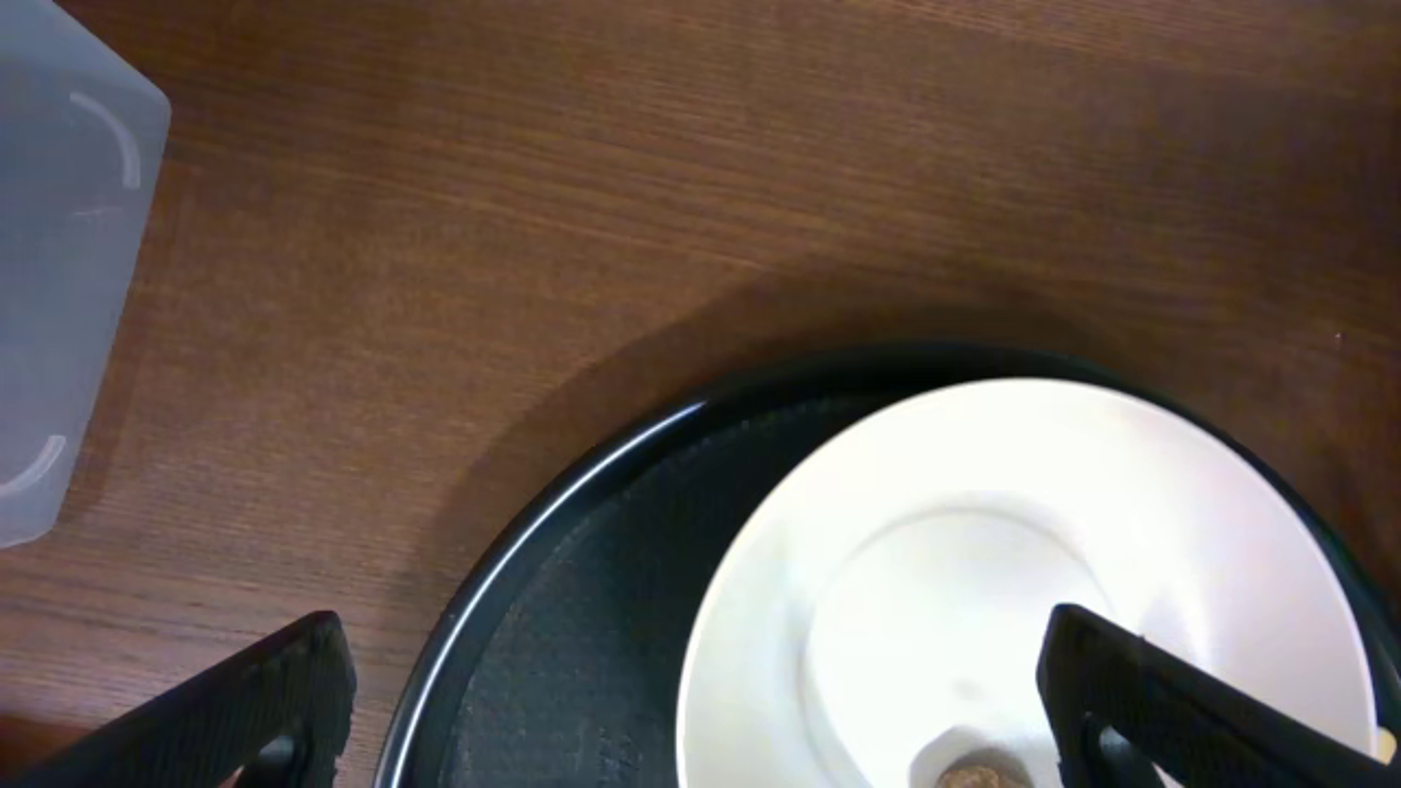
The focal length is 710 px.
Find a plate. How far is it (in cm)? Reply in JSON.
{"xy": [1029, 572], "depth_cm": 25.3}
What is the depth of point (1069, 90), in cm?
27.1
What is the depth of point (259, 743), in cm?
7.6
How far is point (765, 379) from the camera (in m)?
0.24
